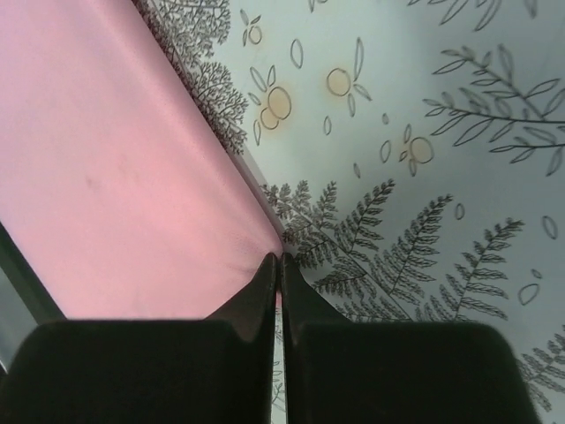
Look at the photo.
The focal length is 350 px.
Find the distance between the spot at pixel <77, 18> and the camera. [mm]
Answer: ~153 millimetres
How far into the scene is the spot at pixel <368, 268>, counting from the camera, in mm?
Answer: ~131 millimetres
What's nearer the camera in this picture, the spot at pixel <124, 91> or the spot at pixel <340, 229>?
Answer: The spot at pixel <340, 229>
